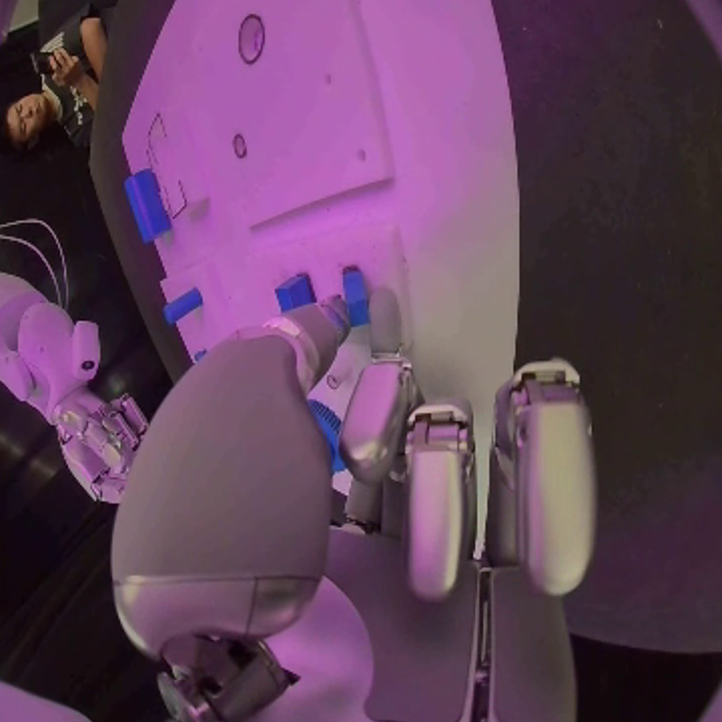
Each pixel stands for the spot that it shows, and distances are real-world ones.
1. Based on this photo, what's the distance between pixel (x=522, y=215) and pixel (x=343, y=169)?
0.081 meters
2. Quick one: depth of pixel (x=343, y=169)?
0.117 meters
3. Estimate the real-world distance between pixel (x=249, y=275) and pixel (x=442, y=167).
0.155 meters
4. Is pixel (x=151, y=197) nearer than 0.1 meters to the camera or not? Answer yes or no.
No
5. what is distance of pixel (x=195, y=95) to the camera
0.135 meters
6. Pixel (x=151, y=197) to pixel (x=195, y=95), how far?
0.115 meters
